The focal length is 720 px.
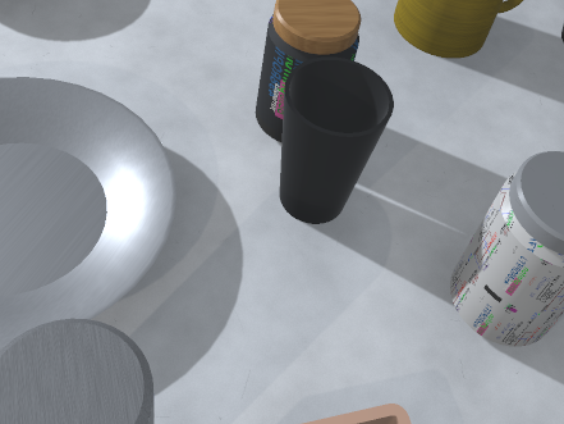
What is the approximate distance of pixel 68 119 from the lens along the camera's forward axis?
0.533 metres

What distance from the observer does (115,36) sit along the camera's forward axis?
0.609 meters

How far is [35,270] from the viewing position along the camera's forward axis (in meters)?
0.470

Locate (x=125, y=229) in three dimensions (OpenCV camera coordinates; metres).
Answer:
(-0.103, 0.011, 0.488)

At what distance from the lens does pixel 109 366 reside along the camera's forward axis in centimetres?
32.9

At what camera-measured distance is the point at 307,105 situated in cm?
49.3

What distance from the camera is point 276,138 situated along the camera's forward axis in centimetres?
55.5

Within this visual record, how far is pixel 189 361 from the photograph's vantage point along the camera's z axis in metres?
0.452

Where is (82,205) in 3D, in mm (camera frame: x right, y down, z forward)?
(-135, -5, 502)

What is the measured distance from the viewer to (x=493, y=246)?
0.431 metres

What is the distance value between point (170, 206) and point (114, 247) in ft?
0.145

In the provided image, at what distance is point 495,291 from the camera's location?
17.48 inches

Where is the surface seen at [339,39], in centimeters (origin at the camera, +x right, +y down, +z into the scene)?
(3.8, -11.6, 47.6)
